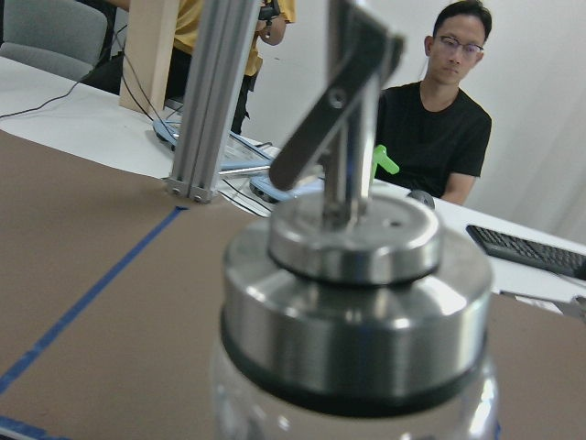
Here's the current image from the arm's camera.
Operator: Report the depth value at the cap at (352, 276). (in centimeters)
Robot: 17.4 centimeters
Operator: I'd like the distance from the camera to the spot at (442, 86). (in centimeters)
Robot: 145.3 centimeters
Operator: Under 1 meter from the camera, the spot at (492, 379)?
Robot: yes
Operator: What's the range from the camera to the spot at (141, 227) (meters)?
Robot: 0.520 meters
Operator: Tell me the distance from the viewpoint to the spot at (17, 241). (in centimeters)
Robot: 43.4 centimeters
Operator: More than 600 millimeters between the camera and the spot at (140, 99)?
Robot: yes
